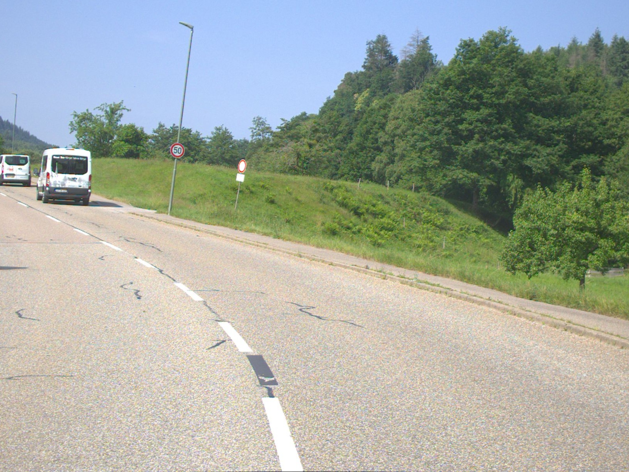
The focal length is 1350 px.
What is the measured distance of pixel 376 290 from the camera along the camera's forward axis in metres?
21.6

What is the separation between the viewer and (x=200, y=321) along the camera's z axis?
54.5 feet

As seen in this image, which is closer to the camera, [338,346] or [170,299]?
[338,346]

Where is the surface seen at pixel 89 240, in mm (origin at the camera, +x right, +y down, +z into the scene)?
(-5566, 110, 33264)

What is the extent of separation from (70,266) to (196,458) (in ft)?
58.4

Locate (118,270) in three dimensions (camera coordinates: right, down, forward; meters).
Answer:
(-3.65, 0.63, 25.00)

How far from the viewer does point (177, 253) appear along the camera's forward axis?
29.8 meters

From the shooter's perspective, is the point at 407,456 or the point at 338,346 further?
the point at 338,346

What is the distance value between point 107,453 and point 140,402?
6.94 ft

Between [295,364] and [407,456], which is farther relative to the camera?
[295,364]

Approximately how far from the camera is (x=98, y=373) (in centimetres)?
1192

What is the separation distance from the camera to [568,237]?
48.2 m

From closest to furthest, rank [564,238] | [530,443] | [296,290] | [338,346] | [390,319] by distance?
[530,443] < [338,346] < [390,319] < [296,290] < [564,238]

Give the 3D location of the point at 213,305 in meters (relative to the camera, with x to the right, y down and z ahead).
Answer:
(-1.40, 0.95, 18.70)

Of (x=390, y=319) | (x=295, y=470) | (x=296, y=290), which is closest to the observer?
(x=295, y=470)

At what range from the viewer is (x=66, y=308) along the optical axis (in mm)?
17954

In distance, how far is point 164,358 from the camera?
13.0m

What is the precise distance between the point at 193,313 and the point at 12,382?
6325 millimetres

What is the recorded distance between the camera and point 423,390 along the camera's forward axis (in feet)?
36.5

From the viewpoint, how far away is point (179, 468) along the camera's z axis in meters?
7.92

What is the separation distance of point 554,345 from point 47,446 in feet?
24.2

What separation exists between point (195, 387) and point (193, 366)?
120cm

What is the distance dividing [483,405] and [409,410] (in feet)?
2.11
